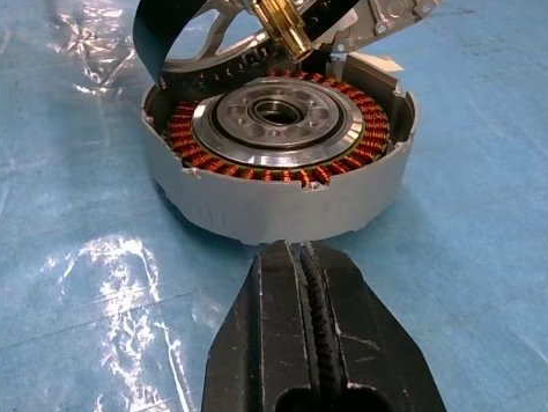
The actual distance between the spot at pixel (524,247) and the spot at pixel (247,162) is close to 0.114 meters.
The distance of the spot at pixel (302,21) from the spot at pixel (405,104) is about 0.047 meters.
The camera is separated from the spot at pixel (540,86) by 0.268 meters.
The distance between the lens and the spot at pixel (405,104) is 0.161 meters.
The spot at pixel (524,247) sits deeper in the scene than the spot at pixel (302,21), by 0.038 meters.
The spot at pixel (213,251) is farther from the camera than the spot at pixel (247,162) by 0.022 meters.
The spot at pixel (319,257) has a depth from the camera of 0.086 meters.
